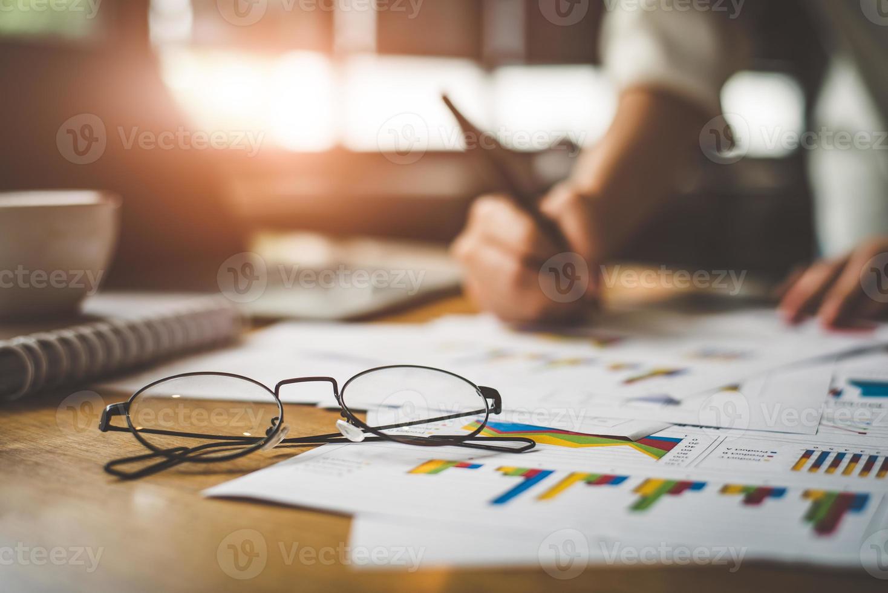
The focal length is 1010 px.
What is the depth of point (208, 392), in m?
0.359
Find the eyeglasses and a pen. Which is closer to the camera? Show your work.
Eyeglasses: at (262, 425), depth ~ 32.9 cm
Pen: at (507, 176), depth ~ 49.5 cm
Compare the depths: 32.9 < 49.5
Answer: eyeglasses
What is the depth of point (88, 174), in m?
0.656
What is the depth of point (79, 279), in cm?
45.3
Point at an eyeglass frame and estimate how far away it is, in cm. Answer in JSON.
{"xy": [297, 439], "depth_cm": 32.5}
